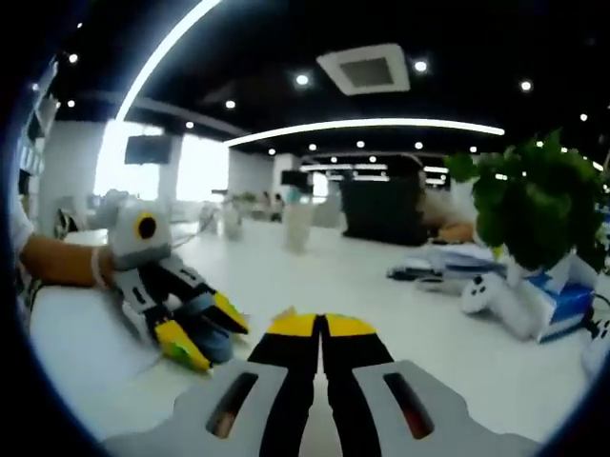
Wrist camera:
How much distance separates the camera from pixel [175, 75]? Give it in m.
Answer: 2.09
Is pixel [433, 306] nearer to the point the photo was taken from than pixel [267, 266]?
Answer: Yes
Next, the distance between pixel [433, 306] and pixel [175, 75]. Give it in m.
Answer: 4.06
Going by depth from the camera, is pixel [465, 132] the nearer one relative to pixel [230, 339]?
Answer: No
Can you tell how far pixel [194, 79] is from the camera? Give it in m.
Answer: 2.37
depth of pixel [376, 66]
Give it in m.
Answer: 1.90
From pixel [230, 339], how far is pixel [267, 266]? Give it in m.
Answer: 0.26
